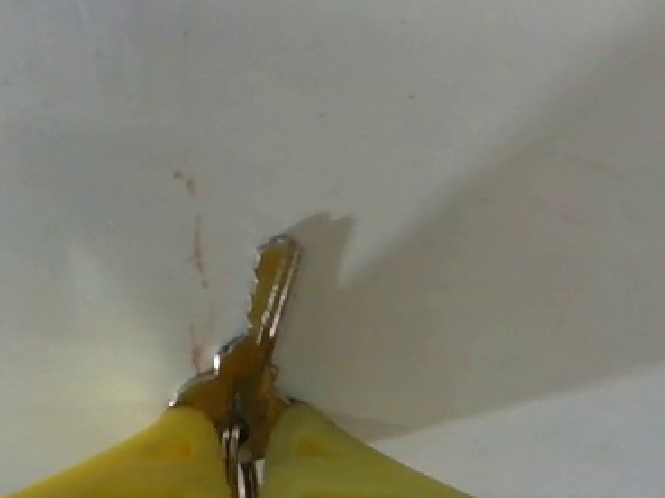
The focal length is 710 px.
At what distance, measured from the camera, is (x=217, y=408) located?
89 millimetres

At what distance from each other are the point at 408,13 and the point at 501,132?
1.7 cm

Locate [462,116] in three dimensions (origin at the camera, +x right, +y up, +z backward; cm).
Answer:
(1.3, 1.4, -7.4)

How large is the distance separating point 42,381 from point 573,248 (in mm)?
66

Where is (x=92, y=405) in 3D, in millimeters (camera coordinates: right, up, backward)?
(-31, -20, -89)

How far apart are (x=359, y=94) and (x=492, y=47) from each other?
0.044 feet

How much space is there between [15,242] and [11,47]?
0.02 meters

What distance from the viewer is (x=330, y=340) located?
8.8 cm

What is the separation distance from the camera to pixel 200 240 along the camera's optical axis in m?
0.08

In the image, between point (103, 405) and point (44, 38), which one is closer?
point (44, 38)

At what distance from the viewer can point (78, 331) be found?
0.08 m

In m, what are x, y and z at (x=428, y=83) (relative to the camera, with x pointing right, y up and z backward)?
(0.009, 0.017, -0.071)

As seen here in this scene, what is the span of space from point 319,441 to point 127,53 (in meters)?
0.05

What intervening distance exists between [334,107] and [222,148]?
1.2cm

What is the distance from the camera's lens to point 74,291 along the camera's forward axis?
0.261ft

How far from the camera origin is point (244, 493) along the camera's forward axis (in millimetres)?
81

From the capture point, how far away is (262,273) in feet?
0.27

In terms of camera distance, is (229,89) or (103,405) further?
(103,405)

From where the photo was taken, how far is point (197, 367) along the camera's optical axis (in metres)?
0.09

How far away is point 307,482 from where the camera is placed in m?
0.07
